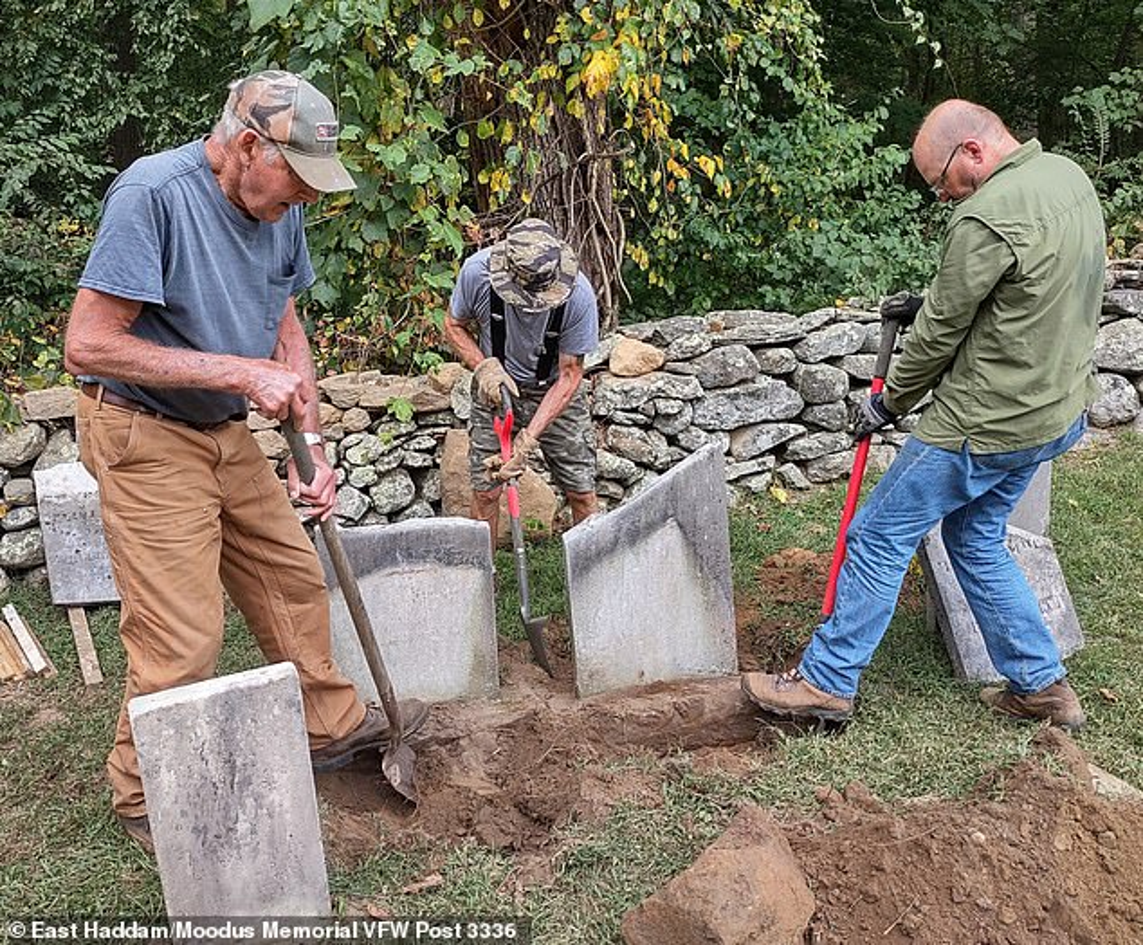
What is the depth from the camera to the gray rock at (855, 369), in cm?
567.6
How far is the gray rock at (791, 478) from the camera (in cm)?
565.6
